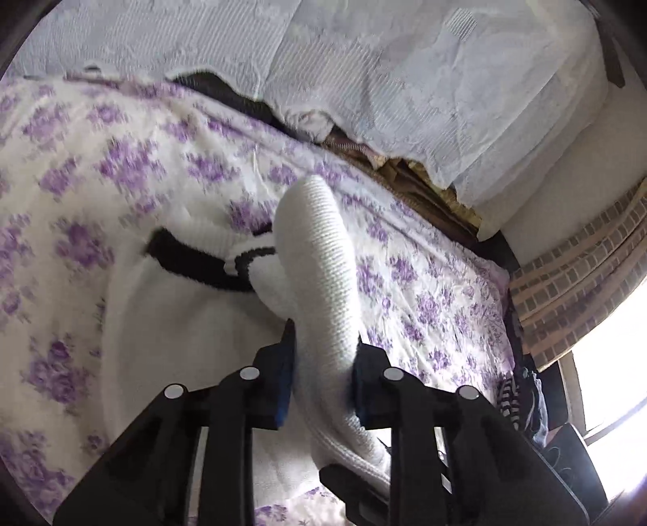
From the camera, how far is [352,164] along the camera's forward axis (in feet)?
1.554

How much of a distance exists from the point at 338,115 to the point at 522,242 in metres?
0.815

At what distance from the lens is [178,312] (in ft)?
0.527

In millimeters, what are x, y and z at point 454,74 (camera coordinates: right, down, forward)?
(247, -352, 305)

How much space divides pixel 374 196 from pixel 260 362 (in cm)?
34.5

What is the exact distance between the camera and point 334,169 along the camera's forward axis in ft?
1.127

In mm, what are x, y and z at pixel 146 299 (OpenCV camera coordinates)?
(-129, 25, 151)

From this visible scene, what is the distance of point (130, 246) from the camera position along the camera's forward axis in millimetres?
157

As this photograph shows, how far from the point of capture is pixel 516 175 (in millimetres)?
539

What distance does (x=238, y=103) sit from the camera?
13.09 inches

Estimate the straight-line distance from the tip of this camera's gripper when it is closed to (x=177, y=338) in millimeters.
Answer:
106

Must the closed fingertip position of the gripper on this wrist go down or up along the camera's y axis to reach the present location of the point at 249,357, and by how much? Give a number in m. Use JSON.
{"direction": "down", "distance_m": 0.035}

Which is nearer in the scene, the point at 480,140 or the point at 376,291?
the point at 376,291

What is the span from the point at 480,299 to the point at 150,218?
26.96 inches

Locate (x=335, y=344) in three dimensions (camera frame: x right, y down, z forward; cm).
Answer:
(0.6, 2.9, 8.8)

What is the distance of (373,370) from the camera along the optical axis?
0.271ft

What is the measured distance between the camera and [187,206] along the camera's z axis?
0.695ft

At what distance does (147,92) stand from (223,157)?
7.10 inches

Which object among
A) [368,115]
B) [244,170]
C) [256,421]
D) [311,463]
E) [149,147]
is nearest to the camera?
[256,421]

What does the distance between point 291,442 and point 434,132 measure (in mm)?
538

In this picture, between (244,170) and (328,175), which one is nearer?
(244,170)

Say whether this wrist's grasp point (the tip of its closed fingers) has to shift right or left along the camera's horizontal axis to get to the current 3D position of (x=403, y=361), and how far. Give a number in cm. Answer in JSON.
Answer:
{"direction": "right", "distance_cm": 11.1}

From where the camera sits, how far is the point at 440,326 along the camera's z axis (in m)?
0.403

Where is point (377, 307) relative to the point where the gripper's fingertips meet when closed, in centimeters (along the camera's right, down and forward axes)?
(7.6, 2.1, 19.0)

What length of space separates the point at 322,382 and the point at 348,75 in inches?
17.29

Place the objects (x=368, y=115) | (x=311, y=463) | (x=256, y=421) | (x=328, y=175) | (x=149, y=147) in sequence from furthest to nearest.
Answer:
(x=368, y=115) > (x=328, y=175) > (x=149, y=147) > (x=311, y=463) > (x=256, y=421)

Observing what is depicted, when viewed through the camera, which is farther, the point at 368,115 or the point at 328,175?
the point at 368,115
